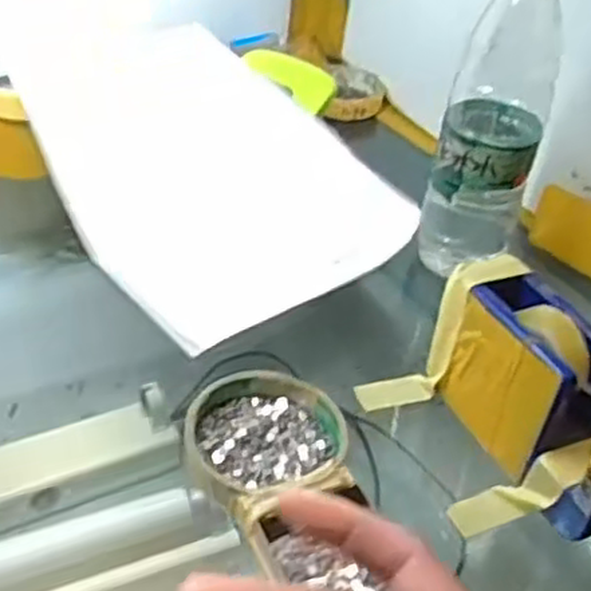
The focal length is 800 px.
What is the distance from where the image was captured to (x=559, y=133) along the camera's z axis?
0.64m

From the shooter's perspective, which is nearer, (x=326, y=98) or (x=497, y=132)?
(x=497, y=132)

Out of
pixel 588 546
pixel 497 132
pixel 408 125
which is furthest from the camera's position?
pixel 408 125

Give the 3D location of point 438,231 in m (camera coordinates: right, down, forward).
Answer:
(0.102, -0.046, 0.579)

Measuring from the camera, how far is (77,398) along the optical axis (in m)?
0.70

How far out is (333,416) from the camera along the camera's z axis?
0.45 m

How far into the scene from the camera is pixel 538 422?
1.367 feet

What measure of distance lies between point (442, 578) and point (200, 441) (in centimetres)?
20.1

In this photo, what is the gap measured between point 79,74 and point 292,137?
18.6 cm

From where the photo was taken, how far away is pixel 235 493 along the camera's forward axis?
1.297ft

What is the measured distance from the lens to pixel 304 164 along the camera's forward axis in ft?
1.99

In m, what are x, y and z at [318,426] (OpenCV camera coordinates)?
(0.012, 0.072, 0.446)

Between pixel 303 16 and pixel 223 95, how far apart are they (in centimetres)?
26.6

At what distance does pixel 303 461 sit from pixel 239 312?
136mm

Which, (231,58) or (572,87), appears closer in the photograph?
(572,87)

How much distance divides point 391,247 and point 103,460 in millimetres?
272

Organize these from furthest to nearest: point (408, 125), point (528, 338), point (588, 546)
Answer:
point (408, 125)
point (588, 546)
point (528, 338)

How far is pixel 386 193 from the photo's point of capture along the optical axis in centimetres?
60.8

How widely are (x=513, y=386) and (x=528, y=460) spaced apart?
3.9 cm

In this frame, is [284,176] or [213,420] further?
[284,176]

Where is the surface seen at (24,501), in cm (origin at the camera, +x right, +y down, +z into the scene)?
(-19.7, 15.0, 58.5)

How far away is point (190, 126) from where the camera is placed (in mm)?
628

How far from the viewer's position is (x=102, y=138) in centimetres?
60.3
